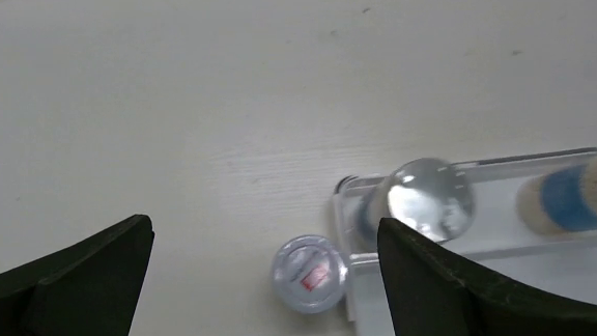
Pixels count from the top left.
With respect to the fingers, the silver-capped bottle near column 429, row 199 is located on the right.
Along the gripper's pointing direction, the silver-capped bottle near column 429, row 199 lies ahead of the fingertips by 3 in.
